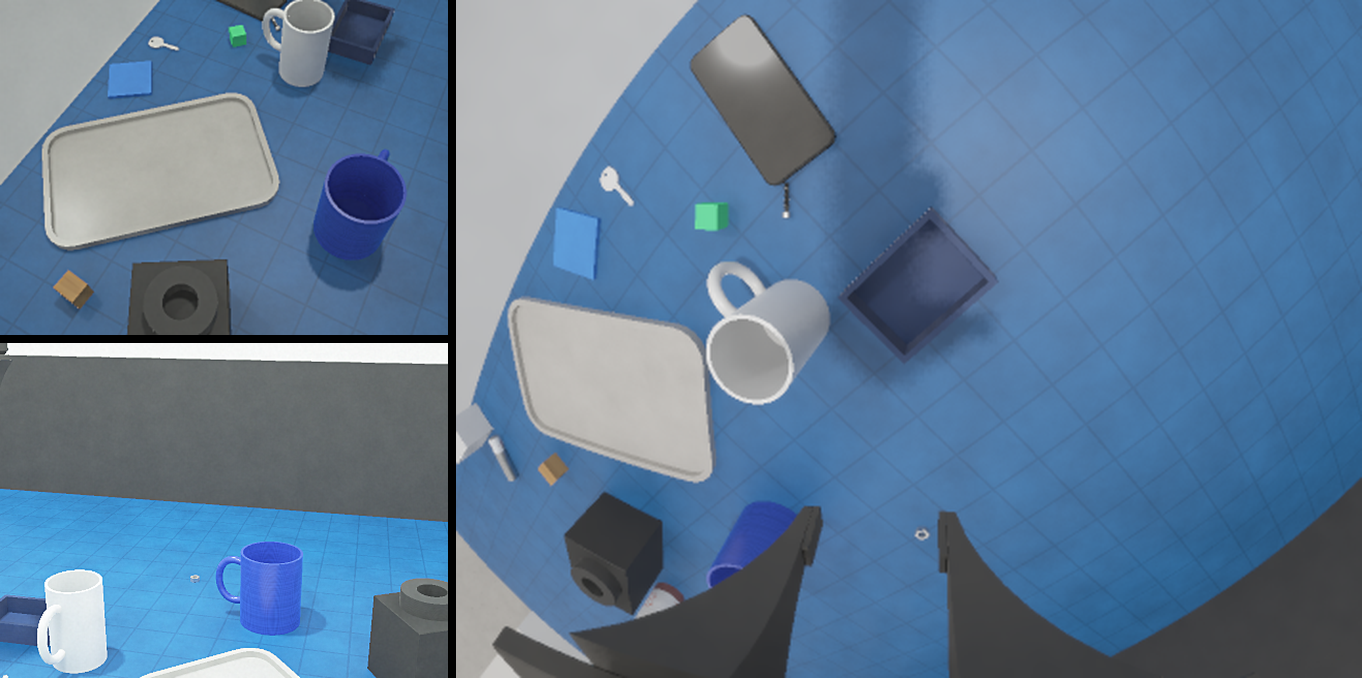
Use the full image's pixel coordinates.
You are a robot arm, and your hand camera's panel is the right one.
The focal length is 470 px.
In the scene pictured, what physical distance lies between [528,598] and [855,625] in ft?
2.538

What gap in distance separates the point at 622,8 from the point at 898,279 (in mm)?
1534

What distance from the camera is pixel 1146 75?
0.307 m

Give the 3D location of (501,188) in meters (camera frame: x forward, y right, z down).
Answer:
(1.311, -1.612, -0.565)

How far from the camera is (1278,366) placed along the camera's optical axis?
0.379 meters

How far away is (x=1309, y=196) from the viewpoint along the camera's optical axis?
31.9cm

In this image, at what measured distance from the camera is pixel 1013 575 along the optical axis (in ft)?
1.606

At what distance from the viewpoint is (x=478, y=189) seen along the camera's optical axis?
1320 mm

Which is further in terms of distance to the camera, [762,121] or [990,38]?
[762,121]

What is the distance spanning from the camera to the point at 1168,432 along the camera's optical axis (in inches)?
16.23

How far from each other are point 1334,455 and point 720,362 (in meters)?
0.680

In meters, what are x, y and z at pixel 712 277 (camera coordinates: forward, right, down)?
(0.313, -0.138, -0.042)

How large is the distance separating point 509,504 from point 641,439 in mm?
419

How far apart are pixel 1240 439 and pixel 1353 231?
25.3 cm

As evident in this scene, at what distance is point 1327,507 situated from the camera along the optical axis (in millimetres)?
437

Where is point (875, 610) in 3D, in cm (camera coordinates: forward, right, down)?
(52.9, -4.4, 34.1)

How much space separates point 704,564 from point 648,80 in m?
0.560

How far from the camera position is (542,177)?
4.218 feet

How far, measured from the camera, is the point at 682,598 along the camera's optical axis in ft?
1.846
